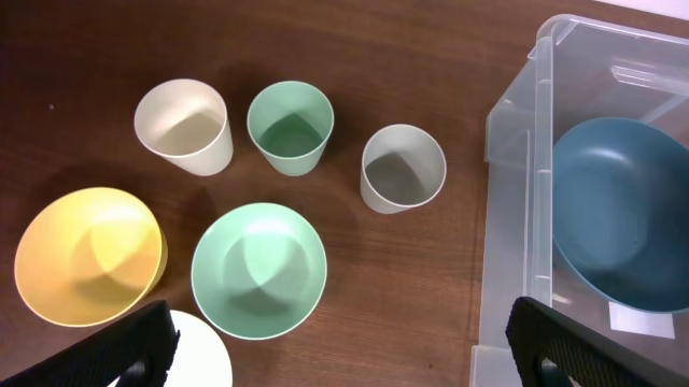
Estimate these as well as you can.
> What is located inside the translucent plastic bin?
A blue bowl
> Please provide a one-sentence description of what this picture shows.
Several cups and bowls in assorted colours rest on a dark wooden surface beside a translucent plastic bin, with dark gripper fingers visible at the lower edge.
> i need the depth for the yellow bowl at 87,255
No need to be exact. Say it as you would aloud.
three hundred forty-three millimetres
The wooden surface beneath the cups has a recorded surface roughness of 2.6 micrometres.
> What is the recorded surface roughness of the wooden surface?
2.6 micrometres
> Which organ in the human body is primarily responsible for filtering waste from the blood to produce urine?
The kidneys filter waste from the blood to produce urine.
